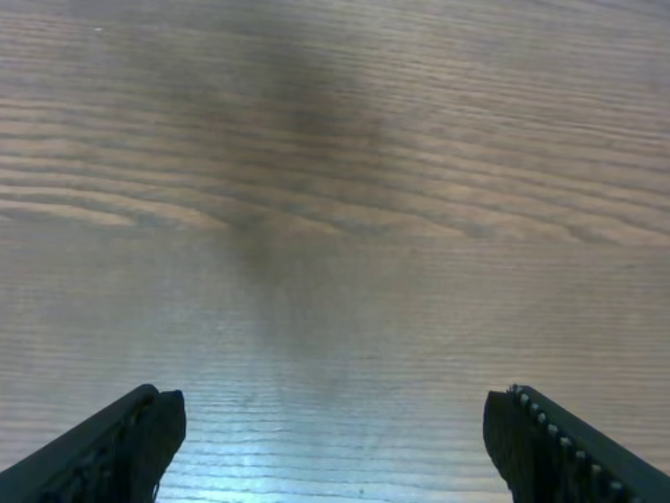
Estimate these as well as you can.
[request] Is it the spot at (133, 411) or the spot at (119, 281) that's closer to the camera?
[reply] spot at (133, 411)
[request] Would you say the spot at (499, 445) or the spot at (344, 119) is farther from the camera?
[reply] spot at (344, 119)
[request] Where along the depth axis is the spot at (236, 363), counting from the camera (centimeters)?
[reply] 28.6
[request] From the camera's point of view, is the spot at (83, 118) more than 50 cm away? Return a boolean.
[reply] False
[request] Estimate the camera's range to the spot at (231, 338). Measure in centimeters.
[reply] 28.8
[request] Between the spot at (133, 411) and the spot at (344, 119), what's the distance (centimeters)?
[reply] 27.3
